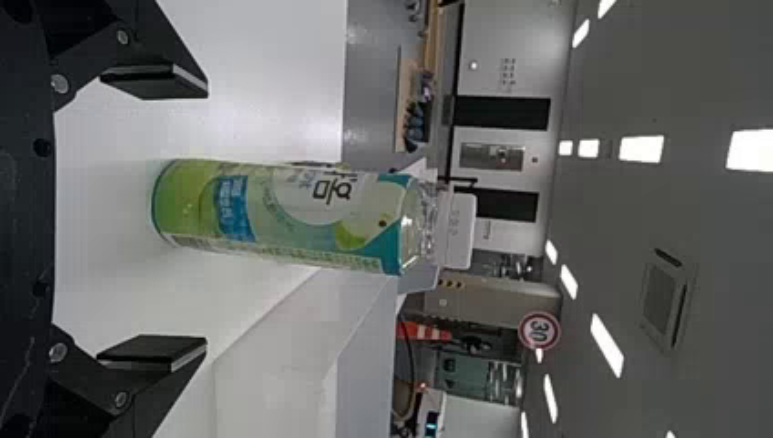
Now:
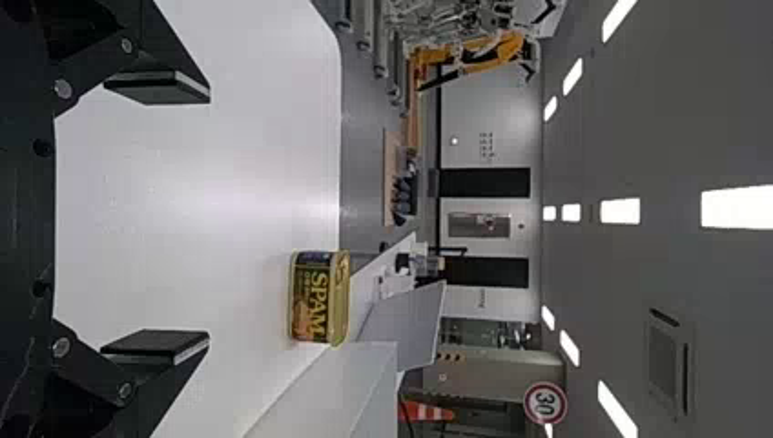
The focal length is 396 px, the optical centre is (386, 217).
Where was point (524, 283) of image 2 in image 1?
[531, 218]
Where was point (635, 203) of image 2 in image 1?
[658, 141]
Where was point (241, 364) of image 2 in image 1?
[227, 277]
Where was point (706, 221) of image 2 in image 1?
[732, 163]
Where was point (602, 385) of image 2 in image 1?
[596, 318]
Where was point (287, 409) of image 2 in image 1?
[278, 325]
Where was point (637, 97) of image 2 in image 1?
[680, 22]
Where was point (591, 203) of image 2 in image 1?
[611, 139]
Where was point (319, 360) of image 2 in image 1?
[316, 278]
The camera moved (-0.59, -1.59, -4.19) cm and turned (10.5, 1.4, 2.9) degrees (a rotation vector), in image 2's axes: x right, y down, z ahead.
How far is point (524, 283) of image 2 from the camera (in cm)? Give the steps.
Match in image 1: (531, 218)
Lens distortion: small
With the camera's turn undone = (531, 218) rotated by (-10.5, -1.4, -2.9) degrees = (524, 284)
Shift in y = 284 - 283 = 1 px, too small to triangulate
Depth by eye ≈ 1051.3 cm
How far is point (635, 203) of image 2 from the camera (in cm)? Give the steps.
Match in image 1: (658, 141)
Lens distortion: small
With the camera's turn undone = (658, 141) rotated by (-10.5, -1.4, -2.9) degrees = (636, 202)
Shift in x = 636 - 635 = 1 px, too small to triangulate
Depth by eye ≈ 448.9 cm
